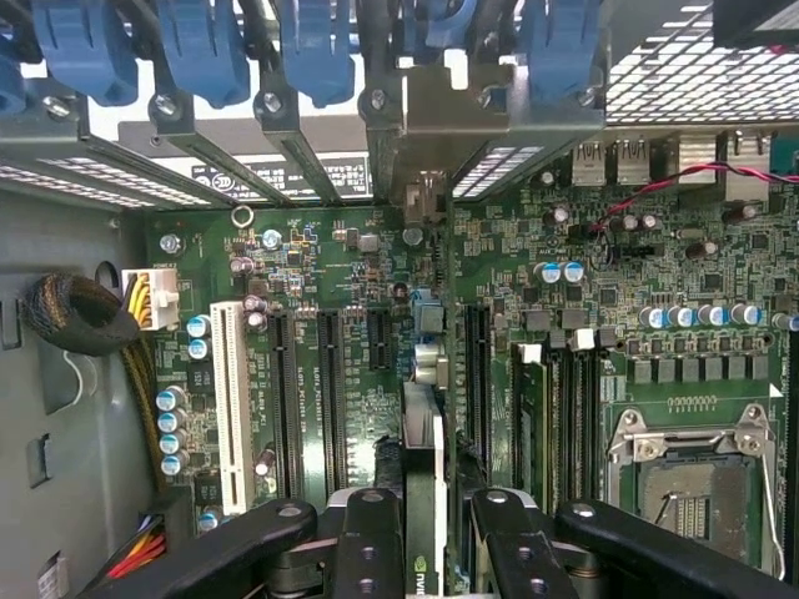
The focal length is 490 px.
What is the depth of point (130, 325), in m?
0.17
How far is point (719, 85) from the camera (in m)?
0.13
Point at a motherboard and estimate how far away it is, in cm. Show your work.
Pixel: (608, 365)
Opposite edges: (158, 373), (788, 380)
Size in the image = sqrt((788 - 158)^2 + (380 - 373)^2) = 630 px
Actual size ≈ 27.3 cm
Depth = focal length * actual size / size in the image = 490 * 27.3 / 630 = 21.2 cm
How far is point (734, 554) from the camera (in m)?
0.22
